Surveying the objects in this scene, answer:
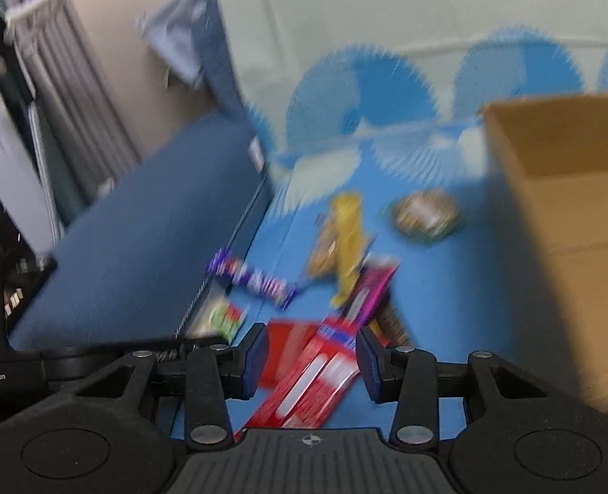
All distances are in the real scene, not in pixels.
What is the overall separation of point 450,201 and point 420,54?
11.35 inches

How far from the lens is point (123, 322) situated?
284 millimetres

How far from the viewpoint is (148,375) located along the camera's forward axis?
0.077 metres

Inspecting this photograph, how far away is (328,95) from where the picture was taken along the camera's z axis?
1.916 ft

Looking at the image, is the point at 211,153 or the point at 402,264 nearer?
the point at 402,264

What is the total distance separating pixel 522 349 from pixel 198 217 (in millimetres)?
380

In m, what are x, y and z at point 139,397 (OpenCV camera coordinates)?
(-0.037, 0.033, 0.067)

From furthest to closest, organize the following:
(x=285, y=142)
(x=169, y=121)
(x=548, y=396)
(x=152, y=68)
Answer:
(x=169, y=121) > (x=152, y=68) > (x=285, y=142) > (x=548, y=396)

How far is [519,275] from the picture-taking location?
0.832 ft

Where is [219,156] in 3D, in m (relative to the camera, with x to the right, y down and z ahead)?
(-0.134, -0.144, 0.534)

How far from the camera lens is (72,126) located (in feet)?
2.066

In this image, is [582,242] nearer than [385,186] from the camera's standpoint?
Yes

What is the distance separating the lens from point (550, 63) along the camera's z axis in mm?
444

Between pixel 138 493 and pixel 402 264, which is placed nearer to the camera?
pixel 138 493

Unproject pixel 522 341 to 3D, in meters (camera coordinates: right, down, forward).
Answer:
(0.186, 0.080, 0.250)

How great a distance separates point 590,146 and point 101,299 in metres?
0.564

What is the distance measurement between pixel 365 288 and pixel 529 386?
0.849ft

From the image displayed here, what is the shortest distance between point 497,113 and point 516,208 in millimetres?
167

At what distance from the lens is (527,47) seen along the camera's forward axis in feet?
1.465

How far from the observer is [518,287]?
10.41 inches

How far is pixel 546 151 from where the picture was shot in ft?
1.108

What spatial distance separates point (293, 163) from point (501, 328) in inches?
19.16

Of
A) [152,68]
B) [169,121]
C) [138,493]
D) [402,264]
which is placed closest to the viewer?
[138,493]
